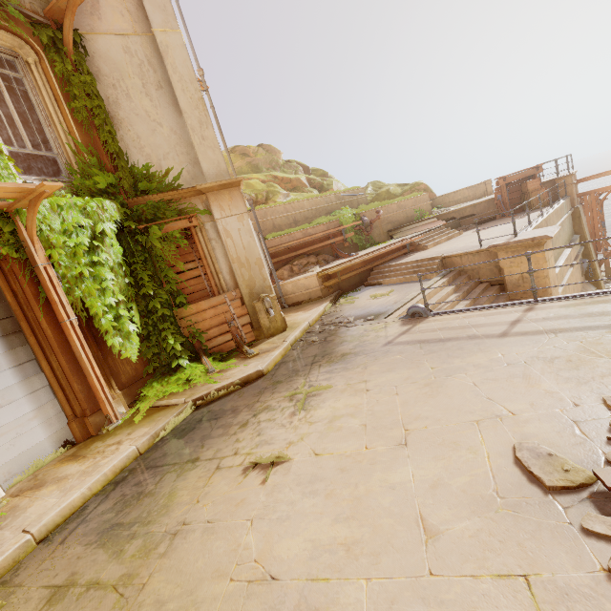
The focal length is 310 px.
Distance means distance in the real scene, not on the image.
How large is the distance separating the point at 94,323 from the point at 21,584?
415 cm

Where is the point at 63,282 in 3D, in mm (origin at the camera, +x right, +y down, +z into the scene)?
(-4611, -446, 5820)

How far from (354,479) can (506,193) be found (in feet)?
61.5

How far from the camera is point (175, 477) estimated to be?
13.5ft

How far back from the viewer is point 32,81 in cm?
653

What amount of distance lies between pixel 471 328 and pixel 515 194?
605 inches

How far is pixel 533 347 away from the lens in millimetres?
4520

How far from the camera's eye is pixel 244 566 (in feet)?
8.58

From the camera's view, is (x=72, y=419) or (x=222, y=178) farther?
(x=222, y=178)

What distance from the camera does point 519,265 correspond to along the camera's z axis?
30.5 feet

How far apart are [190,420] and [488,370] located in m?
5.05

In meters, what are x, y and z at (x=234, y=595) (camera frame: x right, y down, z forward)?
(-0.56, 2.29, 2.41)

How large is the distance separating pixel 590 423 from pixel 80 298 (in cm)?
849

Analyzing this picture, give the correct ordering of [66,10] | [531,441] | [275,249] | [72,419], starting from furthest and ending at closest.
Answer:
1. [275,249]
2. [66,10]
3. [72,419]
4. [531,441]

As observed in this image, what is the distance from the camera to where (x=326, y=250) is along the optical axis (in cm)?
1566

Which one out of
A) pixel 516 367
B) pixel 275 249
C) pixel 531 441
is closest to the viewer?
pixel 531 441

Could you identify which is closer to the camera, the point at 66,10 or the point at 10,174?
the point at 10,174

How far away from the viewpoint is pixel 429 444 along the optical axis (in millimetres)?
3309

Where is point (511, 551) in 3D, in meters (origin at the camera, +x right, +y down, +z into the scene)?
(1.43, 1.71, 2.13)

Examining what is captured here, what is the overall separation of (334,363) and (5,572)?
16.8 ft

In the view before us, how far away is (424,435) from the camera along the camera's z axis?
346cm

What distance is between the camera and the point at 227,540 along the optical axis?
292cm
